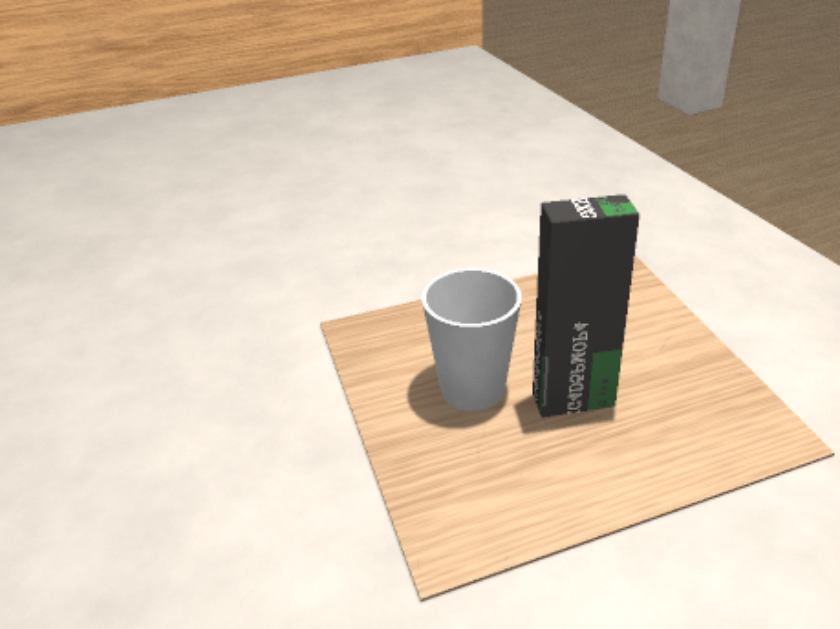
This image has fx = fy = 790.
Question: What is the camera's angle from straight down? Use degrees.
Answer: 53 deg

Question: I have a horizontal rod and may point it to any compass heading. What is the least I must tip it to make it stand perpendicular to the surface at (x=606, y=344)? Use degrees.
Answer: 0 deg

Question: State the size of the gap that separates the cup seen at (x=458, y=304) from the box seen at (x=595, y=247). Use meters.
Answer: 0.010 m

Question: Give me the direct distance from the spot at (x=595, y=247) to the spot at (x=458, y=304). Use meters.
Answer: 0.131 m

